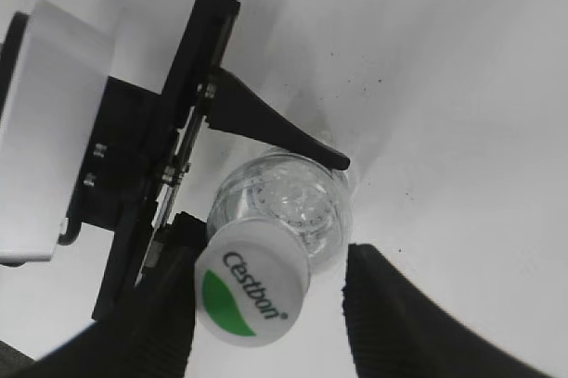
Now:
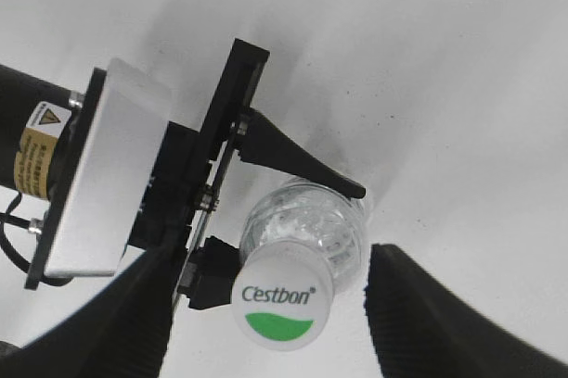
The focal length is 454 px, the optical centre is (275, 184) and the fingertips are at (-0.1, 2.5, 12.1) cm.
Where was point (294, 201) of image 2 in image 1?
[271, 173]
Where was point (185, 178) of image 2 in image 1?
[144, 147]
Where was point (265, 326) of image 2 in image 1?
[228, 319]
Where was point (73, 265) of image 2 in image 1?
[0, 248]
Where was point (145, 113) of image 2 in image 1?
[77, 66]
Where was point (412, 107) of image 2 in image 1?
[401, 70]
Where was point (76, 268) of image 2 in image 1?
[3, 251]
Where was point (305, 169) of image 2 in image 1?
[282, 137]
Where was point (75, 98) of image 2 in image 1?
out of view
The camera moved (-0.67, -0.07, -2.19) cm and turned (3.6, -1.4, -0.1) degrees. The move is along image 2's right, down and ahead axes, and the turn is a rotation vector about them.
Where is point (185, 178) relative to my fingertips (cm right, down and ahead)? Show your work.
In image 1: (144, 147)
Lens distortion: small
Without the rotation = (144, 147) rotated by (-3.6, 1.4, 0.1) degrees = (156, 176)
Parallax in x = 156 - 185 = -29 px
Pixels from centre = 156 - 275 = -119 px
Depth = (focal length * move right - pixels from centre * move ahead) / parallax = (454 * (-0.67) - (-119) * (-2.19)) / (-29) = (-304.18 - 260.61) / (-29) = -564.79 / (-29) = 19.5 cm
Right of the camera = (x - centre x) * depth / focal length = (185 - 275) * 19.5 / 454 = -3.9 cm
Down from the camera = (y - centre y) * depth / focal length = (178 - 184) * 19.5 / 454 = -0.3 cm
Offset = (right, down, depth) - fingertips = (-3.9, -0.3, 19.5) - (-0.1, 2.5, 12.1) = (-3.8, -2.8, 7.4) cm
Would closing now pinch that exact spot? no
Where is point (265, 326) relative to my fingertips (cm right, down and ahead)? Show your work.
In image 1: (228, 319)
Lens distortion: small
Without the rotation = (228, 319) rotated by (-3.6, 1.4, 0.1) degrees = (238, 350)
Parallax in x = 238 - 265 = -27 px
Pixels from centre = 238 - 275 = -37 px
Depth = (focal length * move right - pixels from centre * move ahead) / parallax = (454 * (-0.67) - (-37) * (-2.19)) / (-27) = (-304.18 - 81.03) / (-27) = -385.21 / (-27) = 14.3 cm
Right of the camera = (x - centre x) * depth / focal length = (265 - 275) * 14.3 / 454 = -0.3 cm
Down from the camera = (y - centre y) * depth / focal length = (326 - 184) * 14.3 / 454 = 4.5 cm
Offset = (right, down, depth) - fingertips = (-0.3, 4.5, 14.3) - (-0.1, 2.5, 12.1) = (-0.2, 2.0, 2.2) cm
Would closing now pinch that exact spot? no
